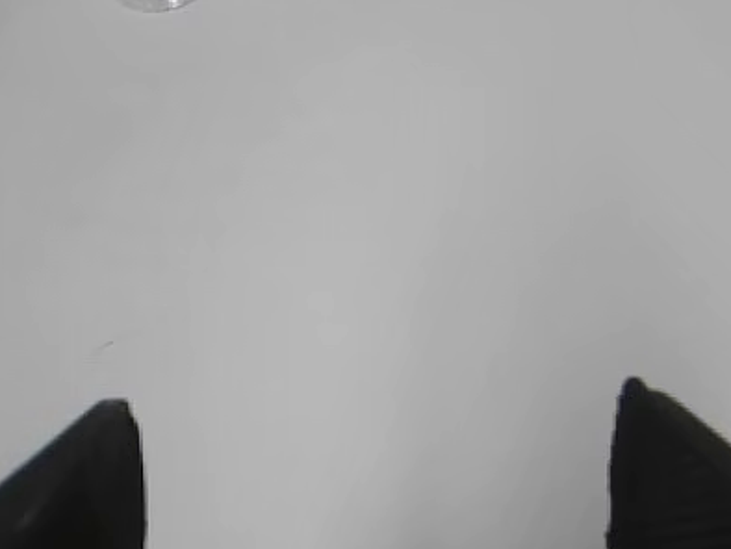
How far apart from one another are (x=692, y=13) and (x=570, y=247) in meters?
0.187

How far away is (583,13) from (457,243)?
0.601 ft

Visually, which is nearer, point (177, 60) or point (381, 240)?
point (381, 240)

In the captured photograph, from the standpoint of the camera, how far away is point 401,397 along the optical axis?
39.8 centimetres

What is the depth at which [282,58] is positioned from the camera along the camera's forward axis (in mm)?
527

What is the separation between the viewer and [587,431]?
382 mm

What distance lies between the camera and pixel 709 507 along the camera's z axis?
9.4 cm

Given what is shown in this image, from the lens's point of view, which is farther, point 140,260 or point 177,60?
point 177,60

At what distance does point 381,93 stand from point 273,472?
226 mm

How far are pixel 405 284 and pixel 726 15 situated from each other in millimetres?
259

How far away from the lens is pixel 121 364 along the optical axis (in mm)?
418

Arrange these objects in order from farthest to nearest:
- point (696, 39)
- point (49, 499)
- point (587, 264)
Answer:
1. point (696, 39)
2. point (587, 264)
3. point (49, 499)

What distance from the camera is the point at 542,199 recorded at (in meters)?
0.455

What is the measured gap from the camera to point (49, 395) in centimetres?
41.2

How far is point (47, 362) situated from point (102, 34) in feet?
0.737

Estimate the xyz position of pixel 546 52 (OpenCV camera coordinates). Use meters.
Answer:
(0.103, -0.126, 0.514)

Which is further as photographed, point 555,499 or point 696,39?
point 696,39

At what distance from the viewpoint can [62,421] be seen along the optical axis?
0.404 meters

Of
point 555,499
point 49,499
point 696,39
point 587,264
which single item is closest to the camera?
point 49,499

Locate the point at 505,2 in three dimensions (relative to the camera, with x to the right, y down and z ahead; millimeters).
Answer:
(84, -163, 541)

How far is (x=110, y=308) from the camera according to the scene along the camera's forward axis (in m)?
0.436

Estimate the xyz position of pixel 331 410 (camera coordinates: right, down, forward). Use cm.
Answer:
(-1.5, 5.9, 39.7)

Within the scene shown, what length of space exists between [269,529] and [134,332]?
0.387ft
